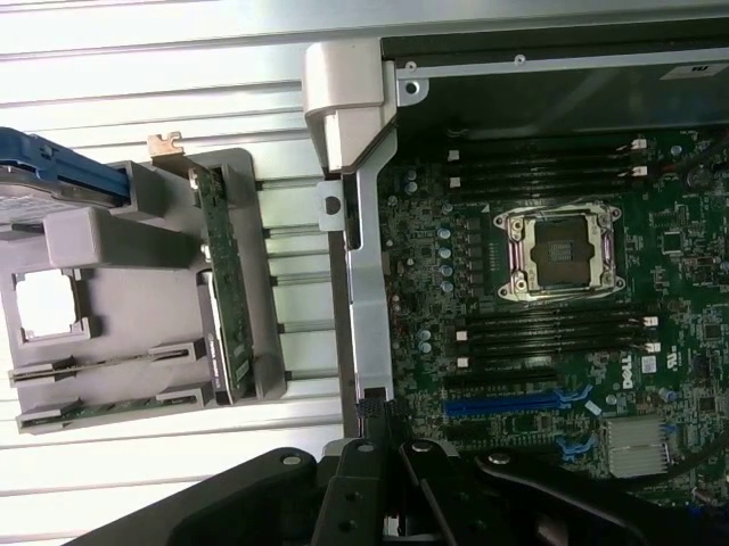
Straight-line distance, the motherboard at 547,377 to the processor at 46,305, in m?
I get 0.399 m.
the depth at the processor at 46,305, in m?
Close to 0.348 m.
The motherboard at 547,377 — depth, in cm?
I'd estimate 35.5 cm.
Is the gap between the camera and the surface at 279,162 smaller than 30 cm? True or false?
false
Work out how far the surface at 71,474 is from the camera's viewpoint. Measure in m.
Depth: 0.373 m.
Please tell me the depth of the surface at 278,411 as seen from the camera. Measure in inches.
Roughly 14.7 in from the viewpoint.
